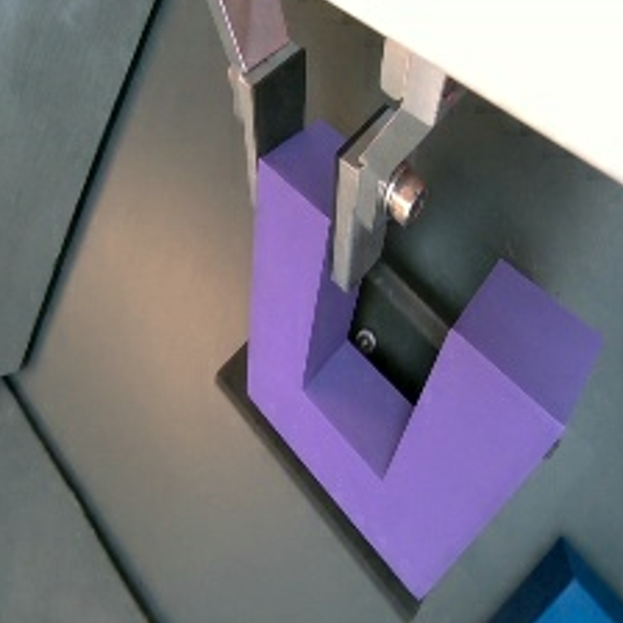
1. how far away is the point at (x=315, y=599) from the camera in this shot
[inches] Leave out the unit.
9.4
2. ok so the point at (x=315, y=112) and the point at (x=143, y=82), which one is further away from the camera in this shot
point at (x=143, y=82)
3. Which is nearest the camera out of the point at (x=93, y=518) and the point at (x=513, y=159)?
point at (x=513, y=159)
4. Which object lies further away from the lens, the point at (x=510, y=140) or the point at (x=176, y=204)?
point at (x=176, y=204)
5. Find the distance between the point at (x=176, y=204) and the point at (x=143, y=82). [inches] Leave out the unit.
2.5
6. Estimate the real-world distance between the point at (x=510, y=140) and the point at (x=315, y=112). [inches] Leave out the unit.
3.7
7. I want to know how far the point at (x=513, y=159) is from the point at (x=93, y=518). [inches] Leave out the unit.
12.3
